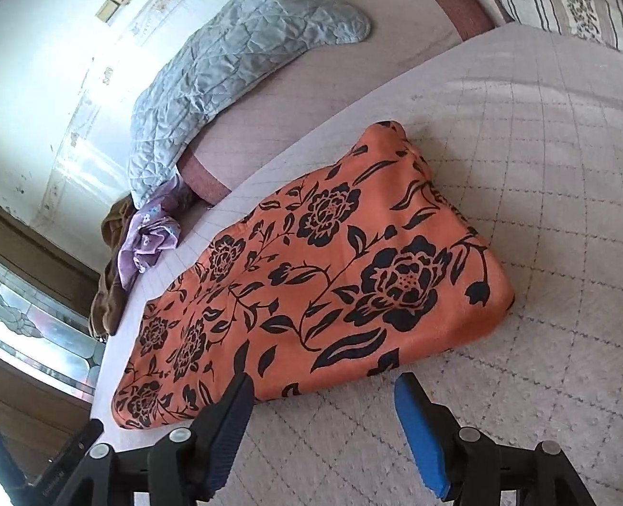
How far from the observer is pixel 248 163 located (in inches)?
24.89

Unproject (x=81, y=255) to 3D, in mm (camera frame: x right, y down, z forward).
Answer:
(-1111, -41, 1105)

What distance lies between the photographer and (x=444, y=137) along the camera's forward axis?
27.3 centimetres

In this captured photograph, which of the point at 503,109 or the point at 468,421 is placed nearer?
the point at 468,421

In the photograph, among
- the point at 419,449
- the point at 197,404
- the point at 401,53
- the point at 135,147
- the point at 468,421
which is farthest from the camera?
the point at 135,147

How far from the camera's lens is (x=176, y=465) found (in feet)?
0.178

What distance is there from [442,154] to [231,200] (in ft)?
1.439

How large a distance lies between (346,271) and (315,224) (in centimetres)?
8.1

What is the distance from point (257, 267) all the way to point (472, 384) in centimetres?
23.0

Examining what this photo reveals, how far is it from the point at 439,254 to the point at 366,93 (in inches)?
19.01

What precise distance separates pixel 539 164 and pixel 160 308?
53.9 cm

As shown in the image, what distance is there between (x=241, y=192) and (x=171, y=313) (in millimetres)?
277

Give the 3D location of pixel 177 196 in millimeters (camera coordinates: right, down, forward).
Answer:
(-348, -158, 705)

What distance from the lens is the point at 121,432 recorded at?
366 millimetres

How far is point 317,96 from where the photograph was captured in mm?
531

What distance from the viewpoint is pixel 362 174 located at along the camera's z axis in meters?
0.263

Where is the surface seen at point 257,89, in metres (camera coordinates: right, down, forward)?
(-0.109, -0.336, 0.524)

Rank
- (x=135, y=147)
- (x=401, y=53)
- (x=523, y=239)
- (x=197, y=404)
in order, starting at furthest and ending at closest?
(x=135, y=147), (x=401, y=53), (x=197, y=404), (x=523, y=239)

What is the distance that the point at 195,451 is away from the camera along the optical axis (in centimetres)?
6.4

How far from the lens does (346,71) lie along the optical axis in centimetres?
49.5

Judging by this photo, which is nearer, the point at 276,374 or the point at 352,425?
the point at 352,425

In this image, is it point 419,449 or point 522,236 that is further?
point 522,236

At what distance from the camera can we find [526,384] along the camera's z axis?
0.110 meters
